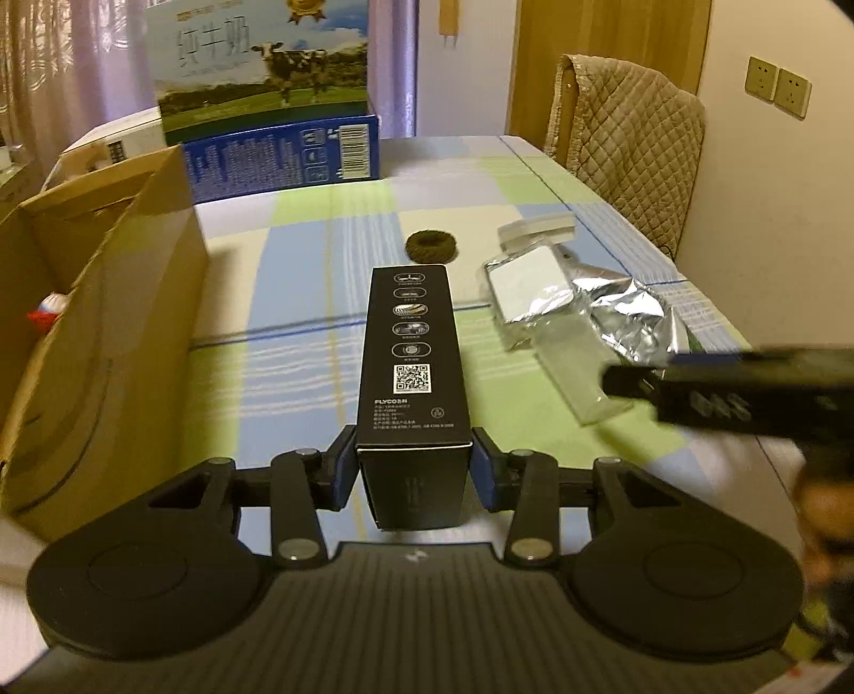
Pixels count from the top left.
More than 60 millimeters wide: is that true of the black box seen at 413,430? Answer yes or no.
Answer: No.
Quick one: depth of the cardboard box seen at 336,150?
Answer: The estimated depth of the cardboard box seen at 336,150 from the camera is 464 millimeters.
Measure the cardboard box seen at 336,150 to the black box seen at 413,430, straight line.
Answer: The straight-line distance between the cardboard box seen at 336,150 and the black box seen at 413,430 is 438 millimeters.
